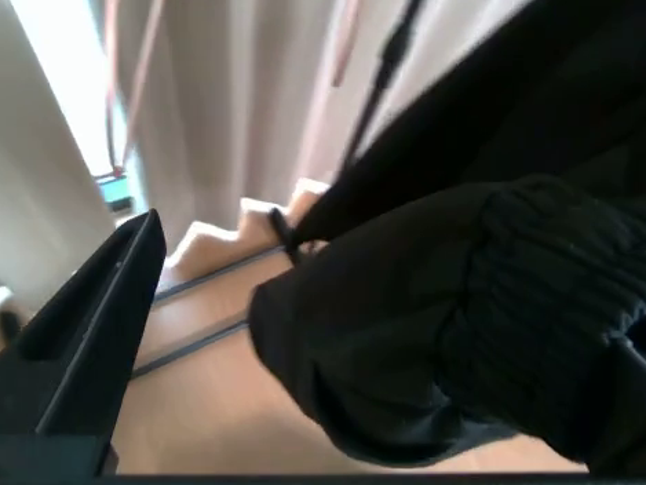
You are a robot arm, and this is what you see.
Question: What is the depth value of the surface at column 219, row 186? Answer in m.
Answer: Close to 1.066 meters.

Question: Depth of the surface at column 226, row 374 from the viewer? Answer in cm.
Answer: Depth: 115.4 centimeters.

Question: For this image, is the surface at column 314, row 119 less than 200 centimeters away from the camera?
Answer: yes

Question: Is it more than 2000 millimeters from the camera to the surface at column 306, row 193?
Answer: no

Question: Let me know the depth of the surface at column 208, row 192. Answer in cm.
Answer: I'd say 109.5 centimeters.

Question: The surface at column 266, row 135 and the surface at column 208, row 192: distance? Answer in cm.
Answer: Straight line: 19.9 centimeters.

